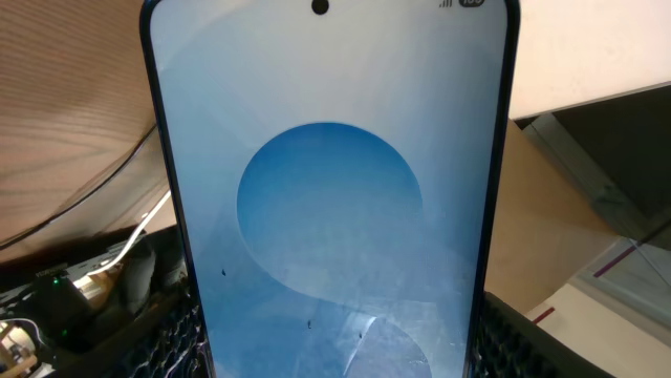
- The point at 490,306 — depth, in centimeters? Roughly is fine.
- The point at 490,306 has a depth from the camera of 8 centimeters.
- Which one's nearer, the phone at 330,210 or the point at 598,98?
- Between the point at 598,98 and the phone at 330,210, the nearer to the camera turns out to be the phone at 330,210.
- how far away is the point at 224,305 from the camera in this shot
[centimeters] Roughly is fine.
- The point at 224,305 appears at a camera distance of 9 centimeters.
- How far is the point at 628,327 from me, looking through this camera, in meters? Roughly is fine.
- The point at 628,327 sits 2.16 meters from the camera.
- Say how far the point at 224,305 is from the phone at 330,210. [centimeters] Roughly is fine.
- distance from the point at 224,305 to the phone at 330,210 is roughly 4 centimeters
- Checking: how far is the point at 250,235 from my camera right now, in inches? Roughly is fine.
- Measured from the camera, the point at 250,235 is 3 inches away.
